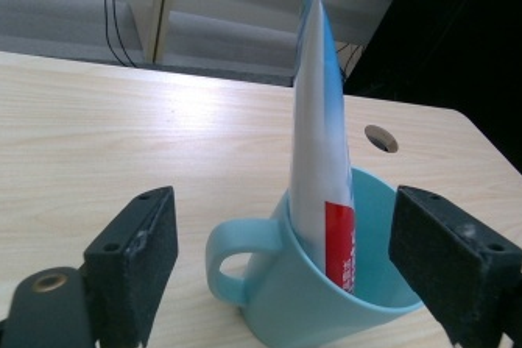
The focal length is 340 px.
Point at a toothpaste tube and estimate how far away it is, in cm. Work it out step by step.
Position in the image: (320, 200)
Endpoints: (293, 148), (346, 145)
Span in pixels = √((346 − 293)² + (148 − 145)²) = 53 px
Physical span ≈ 2.0 cm
Distance = focal length × physical span ÷ span in pixels = 340 × 2.0 ÷ 53 = 12.8 cm
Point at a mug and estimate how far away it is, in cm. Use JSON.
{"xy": [299, 312], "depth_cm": 16.6}
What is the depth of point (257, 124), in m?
0.362
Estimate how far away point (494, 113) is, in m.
1.153
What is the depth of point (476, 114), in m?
1.211
